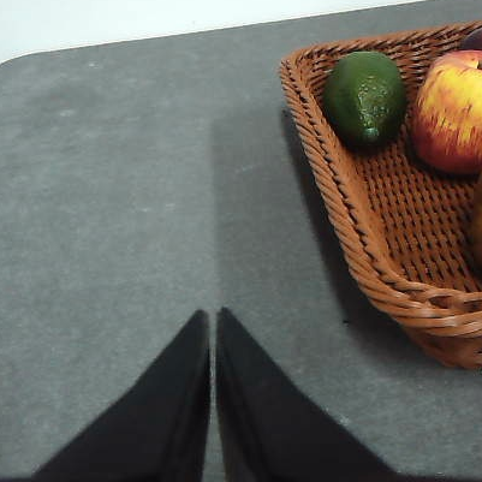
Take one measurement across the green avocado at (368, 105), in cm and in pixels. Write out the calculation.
Real size ≈ 6.9 cm
Edge pixels: (344, 56), (387, 142)
Apparent size = √((387 - 344)² + (142 - 56)²) = 96 px
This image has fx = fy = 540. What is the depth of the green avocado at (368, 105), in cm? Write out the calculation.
Depth = focal length · real size / apparent size = 540 · 6.9 / 96 = 38.8 cm
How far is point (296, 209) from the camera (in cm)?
35.2
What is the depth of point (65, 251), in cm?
34.5
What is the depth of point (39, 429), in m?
0.240
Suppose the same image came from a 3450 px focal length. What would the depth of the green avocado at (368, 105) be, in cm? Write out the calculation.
Depth = focal length · real size / apparent size = 3450 · 6.9 / 96 = 248.0 cm
